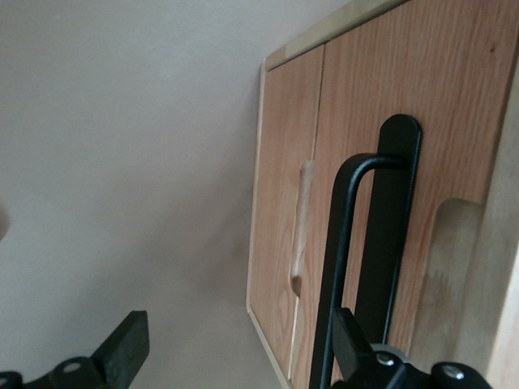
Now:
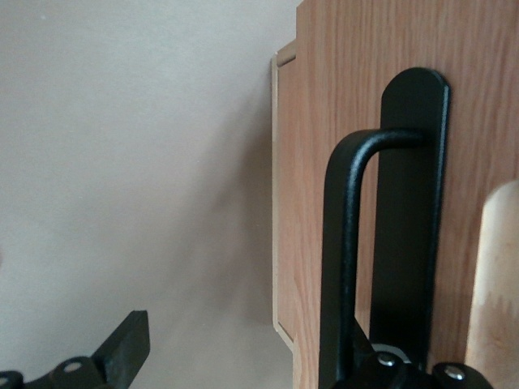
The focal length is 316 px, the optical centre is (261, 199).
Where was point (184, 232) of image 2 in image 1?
[170, 215]
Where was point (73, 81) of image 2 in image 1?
[79, 74]
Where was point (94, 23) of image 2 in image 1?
[101, 23]
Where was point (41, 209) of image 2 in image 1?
[45, 184]
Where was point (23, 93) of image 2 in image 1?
[36, 82]
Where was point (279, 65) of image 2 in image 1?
[267, 70]
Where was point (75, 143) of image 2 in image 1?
[77, 129]
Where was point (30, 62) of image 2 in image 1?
[43, 55]
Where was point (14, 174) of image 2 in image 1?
[23, 152]
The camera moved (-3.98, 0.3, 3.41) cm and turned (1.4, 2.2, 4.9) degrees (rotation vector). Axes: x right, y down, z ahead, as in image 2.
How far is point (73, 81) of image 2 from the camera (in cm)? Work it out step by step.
In image 1: (79, 74)
Lens distortion: small
Without the rotation = (79, 74) rotated by (-1.4, -2.2, -4.9) degrees = (54, 97)
Parallax in x = 54 - 73 = -19 px
Pixels from centre = 54 - 261 = -207 px
Depth = (focal length * move right - pixels from centre * move ahead) / parallax = (316 * (-3.98) - (-207) * 3.41) / (-19) = (-1257.68 - (-705.87)) / (-19) = -551.81 / (-19) = 29.0 cm
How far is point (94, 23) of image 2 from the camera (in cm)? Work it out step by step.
In image 1: (101, 23)
Lens distortion: small
Without the rotation = (101, 23) rotated by (-1.4, -2.2, -4.9) degrees = (73, 44)
Parallax in x = 73 - 94 = -21 px
Pixels from centre = 73 - 261 = -188 px
Depth = (focal length * move right - pixels from centre * move ahead) / parallax = (316 * (-3.98) - (-188) * 3.41) / (-21) = (-1257.68 - (-641.08)) / (-21) = -616.6 / (-21) = 29.4 cm
